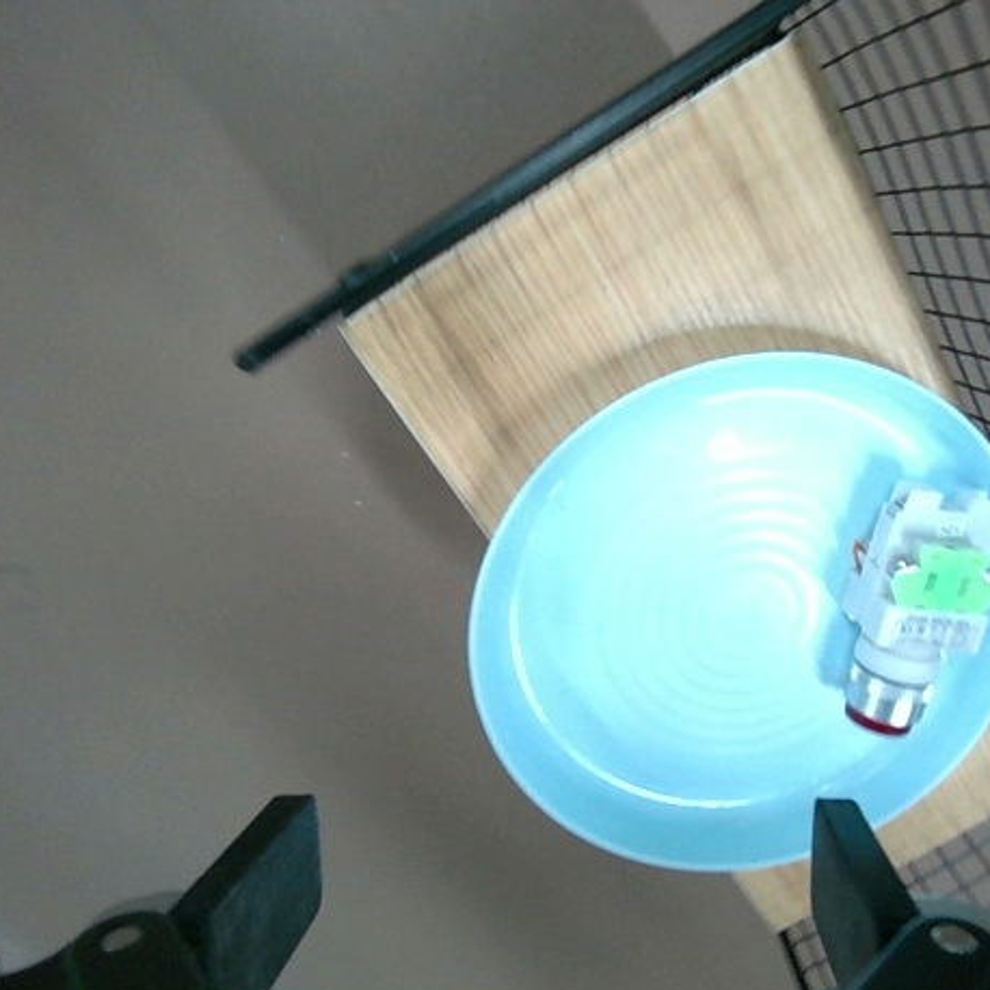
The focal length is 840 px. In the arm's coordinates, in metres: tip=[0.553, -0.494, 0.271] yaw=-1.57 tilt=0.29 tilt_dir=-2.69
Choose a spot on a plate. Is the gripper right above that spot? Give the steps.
Plate: pixel (656, 651)
Where the gripper would land: (539, 599)
Gap right in the picture ≈ 0.039 m
Gap up in the picture ≈ -0.024 m
Picture right, in the arm's axes = (cos(yaw), sin(yaw)) = (cos(-1.57), sin(-1.57)) = (0.001, -1.000)
Picture up, in the arm's axes = (-sin(yaw), cos(yaw)) = (1.000, 0.001)
Move = gap right × picture right + gap up × picture up = 0.039 × (0.001, -1.000) + (-0.024) × (1.000, 0.001) = (-0.024, -0.039) m
Target = tip + move = (0.553, -0.494) + (-0.024, -0.039) = (0.529, -0.533) m
Distance to move = √((-0.024)² + (-0.039)²) = 0.046 m
Lined up (within 0.02 m)? 0.046 ≥ 0.02, so no
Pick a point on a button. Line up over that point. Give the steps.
Button: pixel (919, 595)
Where the gripper would land: (539, 599)
Gap right in the picture ≈ 0.116 m
Gap up in the picture ≈ 0.005 m
Picture right, in the arm's axes = (cos(yaw), sin(yaw)) = (cos(-1.57), sin(-1.57)) = (0.001, -1.000)
Picture up, in the arm's axes = (-sin(yaw), cos(yaw)) = (1.000, 0.001)
Move = gap right × picture right + gap up × picture up = 0.116 × (0.001, -1.000) + 0.005 × (1.000, 0.001) = (0.005, -0.116) m
Target = tip + move = (0.553, -0.494) + (0.005, -0.116) = (0.558, -0.610) m
Distance to move = √(0.005² + (-0.116)²) = 0.116 m
Lined up before moving (within 0.02 m)? 0.116 ≥ 0.02, so no
